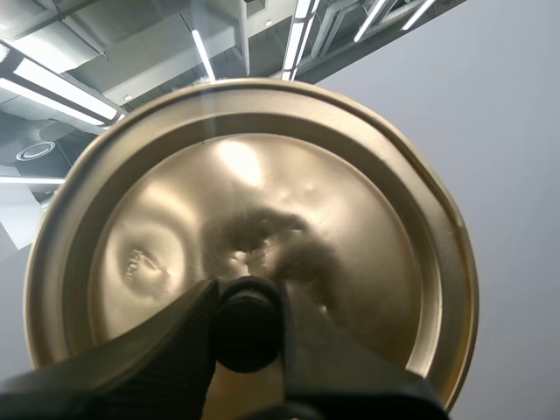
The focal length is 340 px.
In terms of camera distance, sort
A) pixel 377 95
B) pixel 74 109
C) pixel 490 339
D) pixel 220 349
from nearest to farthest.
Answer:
pixel 220 349, pixel 490 339, pixel 377 95, pixel 74 109

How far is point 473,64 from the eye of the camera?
51.6cm

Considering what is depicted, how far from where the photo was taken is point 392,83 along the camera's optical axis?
1.704 feet

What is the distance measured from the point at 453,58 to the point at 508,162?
0.179 m

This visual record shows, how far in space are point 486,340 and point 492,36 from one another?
447mm

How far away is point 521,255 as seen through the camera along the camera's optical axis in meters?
0.456

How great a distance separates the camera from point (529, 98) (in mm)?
500

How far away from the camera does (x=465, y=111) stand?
19.92 inches

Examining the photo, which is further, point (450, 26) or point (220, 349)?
point (450, 26)

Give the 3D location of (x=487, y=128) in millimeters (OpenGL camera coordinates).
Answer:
(300, 114, -498)

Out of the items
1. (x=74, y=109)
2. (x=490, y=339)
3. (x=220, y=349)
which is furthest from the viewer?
(x=74, y=109)

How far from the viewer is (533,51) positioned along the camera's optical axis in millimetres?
510

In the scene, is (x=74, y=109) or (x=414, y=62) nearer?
(x=414, y=62)

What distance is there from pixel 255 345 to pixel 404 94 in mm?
496

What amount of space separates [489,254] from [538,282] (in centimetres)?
6.7

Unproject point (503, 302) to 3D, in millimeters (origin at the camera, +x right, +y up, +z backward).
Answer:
(287, -127, -443)

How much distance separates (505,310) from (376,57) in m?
0.404

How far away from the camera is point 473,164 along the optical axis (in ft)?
1.611

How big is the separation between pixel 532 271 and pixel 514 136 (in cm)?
19.4

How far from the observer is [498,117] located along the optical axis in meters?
0.500

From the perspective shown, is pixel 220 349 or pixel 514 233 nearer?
pixel 220 349

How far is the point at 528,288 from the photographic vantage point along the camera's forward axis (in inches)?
17.55

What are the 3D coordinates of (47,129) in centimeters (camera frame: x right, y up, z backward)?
(-98.5, 31.8, -140.8)
